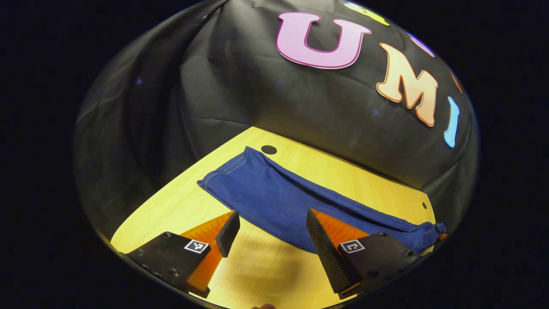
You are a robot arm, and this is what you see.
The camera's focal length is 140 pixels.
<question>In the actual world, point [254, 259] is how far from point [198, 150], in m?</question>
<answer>Just about 0.541 meters.</answer>
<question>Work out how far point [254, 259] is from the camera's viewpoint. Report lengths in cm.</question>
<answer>Roughly 15.2 centimeters from the viewpoint.</answer>
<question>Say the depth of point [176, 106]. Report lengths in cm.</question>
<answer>Around 40.9 centimeters.</answer>
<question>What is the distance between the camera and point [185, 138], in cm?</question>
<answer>49.5 centimeters from the camera.</answer>
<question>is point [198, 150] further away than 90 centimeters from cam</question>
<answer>no</answer>
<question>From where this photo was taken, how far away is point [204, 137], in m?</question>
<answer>0.505 meters or so.</answer>
